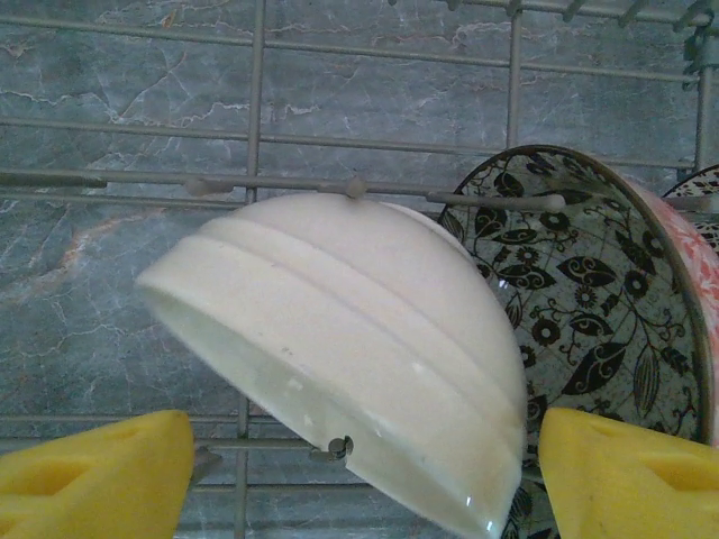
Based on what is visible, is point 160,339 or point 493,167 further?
point 160,339

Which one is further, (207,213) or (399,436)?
(207,213)

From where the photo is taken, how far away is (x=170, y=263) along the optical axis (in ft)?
0.32

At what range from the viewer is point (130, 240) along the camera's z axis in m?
0.21

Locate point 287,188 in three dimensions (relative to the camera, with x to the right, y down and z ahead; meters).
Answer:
(-0.034, -0.035, 0.197)

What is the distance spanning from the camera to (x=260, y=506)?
0.693 feet

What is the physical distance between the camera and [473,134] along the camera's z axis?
22.4 centimetres

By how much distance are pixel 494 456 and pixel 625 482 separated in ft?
0.10

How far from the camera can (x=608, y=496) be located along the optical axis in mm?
69

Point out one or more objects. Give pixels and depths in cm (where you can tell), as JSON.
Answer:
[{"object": "pale bowl", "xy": [337, 337], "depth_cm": 8.6}, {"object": "dish rack", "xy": [258, 112], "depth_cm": 18.7}, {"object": "patterned bowl", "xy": [584, 303]}]

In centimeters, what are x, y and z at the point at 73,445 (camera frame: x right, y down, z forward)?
(-4.9, 3.0, 7.4)

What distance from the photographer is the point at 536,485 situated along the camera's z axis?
116mm

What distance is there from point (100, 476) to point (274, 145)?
0.571 feet

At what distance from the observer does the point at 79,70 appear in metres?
0.20

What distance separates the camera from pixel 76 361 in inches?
8.00

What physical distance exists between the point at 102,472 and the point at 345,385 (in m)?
0.04

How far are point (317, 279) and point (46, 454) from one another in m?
0.05

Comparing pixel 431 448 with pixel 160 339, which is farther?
pixel 160 339
